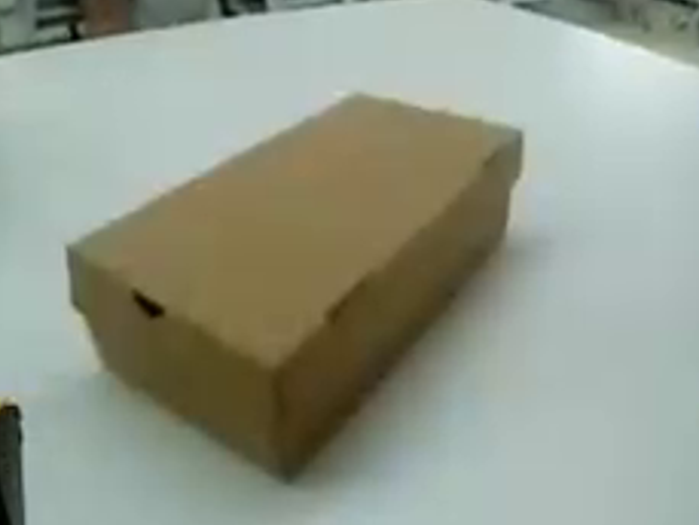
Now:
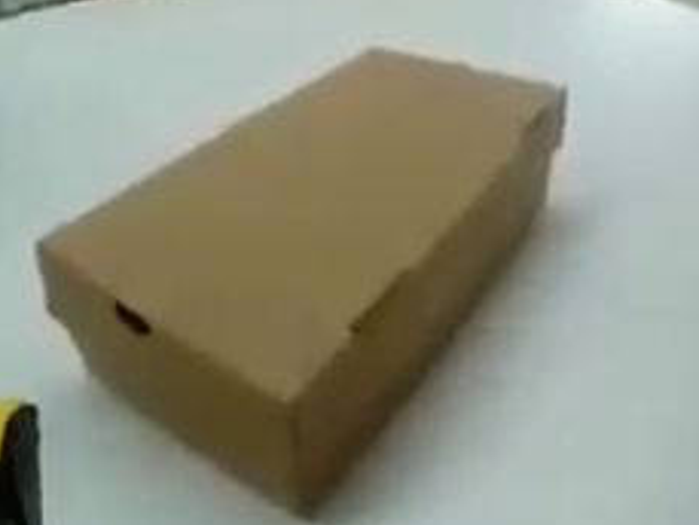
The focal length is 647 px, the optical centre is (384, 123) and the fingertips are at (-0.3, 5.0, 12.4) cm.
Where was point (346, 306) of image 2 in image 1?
[322, 297]
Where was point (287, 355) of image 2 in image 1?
[275, 332]
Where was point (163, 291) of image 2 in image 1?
[173, 283]
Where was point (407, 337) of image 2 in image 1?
[375, 331]
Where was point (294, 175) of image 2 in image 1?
[284, 198]
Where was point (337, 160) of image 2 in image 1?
[320, 187]
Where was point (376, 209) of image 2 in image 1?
[352, 225]
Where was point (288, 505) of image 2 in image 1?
[271, 470]
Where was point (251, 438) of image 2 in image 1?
[243, 406]
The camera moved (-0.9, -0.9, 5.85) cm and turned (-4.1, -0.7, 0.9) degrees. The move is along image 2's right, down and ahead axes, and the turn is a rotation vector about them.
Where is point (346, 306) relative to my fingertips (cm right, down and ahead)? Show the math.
Match in image 1: (322, 297)
Lens distortion: small
Corrected for the turn = (322, 297) rotated by (4.1, 0.7, -0.9) degrees = (333, 249)
Disparity in y = 249 - 306 = -57 px
Pixels from centre = 249 - 123 = 126 px
Depth = (focal length * move down - pixels from centre * move ahead) / disparity = (647 * (-0.9) - 126 * 5.85) / (-57) = (-582.3 - 737.1) / (-57) = -1319.4 / (-57) = 23.1 cm
Right of the camera ≈ -1.4 cm
Down from the camera ≈ 6.8 cm
Offset = (right, down, depth) - fingertips = (-1.4, 6.8, 23.1) - (-0.3, 5.0, 12.4) = (-1.1, 1.8, 10.7) cm
Is that point where the fingertips would close? no
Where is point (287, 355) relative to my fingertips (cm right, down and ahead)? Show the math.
Match in image 1: (275, 332)
Lens distortion: small
Corrected for the turn = (275, 332) rotated by (4.1, 0.7, -0.9) degrees = (288, 283)
Disparity in y = 283 - 355 = -72 px
Pixels from centre = 283 - 123 = 160 px
Depth = (focal length * move down - pixels from centre * move ahead) / disparity = (647 * (-0.9) - 160 * 5.85) / (-72) = (-582.3 - 936) / (-72) = -1518.3 / (-72) = 21.1 cm
Right of the camera ≈ -3.3 cm
Down from the camera ≈ 8.0 cm
Offset = (right, down, depth) - fingertips = (-3.3, 8.0, 21.1) - (-0.3, 5.0, 12.4) = (-3.0, 3.0, 8.7) cm
Is that point where the fingertips would close? no
